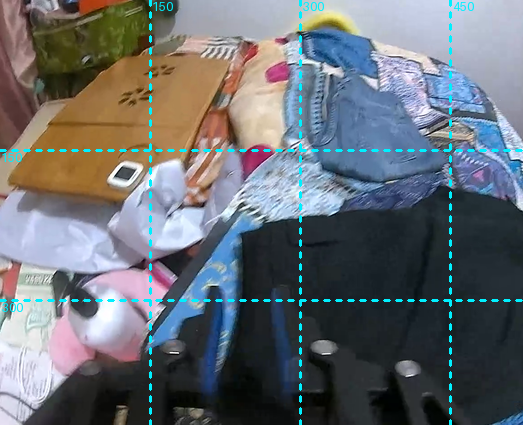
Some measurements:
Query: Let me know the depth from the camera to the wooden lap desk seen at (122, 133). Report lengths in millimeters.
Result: Its depth is about 419 mm.
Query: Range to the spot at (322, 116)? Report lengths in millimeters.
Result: Somewhere near 500 mm.
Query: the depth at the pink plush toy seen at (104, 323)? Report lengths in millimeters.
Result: It's roughly 216 mm from the lens.
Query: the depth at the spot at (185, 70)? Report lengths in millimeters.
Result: Roughly 597 mm.
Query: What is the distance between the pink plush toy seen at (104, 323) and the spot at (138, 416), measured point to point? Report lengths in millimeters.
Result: That's roughly 213 mm.
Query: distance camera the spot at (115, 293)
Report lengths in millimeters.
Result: Estimated at 244 mm.
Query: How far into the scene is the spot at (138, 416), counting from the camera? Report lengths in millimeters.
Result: Roughly 48 mm from the viewpoint.
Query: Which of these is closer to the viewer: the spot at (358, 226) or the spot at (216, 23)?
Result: The spot at (358, 226).
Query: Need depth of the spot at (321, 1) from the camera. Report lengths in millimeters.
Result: The depth is 1122 mm.
